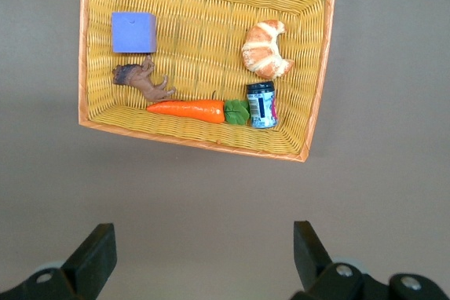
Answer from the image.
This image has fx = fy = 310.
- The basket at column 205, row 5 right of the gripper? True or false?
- False.
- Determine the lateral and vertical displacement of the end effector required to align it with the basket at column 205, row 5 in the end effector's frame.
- Left 0.8 inches, up 8.2 inches.
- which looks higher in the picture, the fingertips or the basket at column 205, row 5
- The basket at column 205, row 5.
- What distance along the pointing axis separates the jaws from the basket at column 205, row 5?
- 15.3 inches.
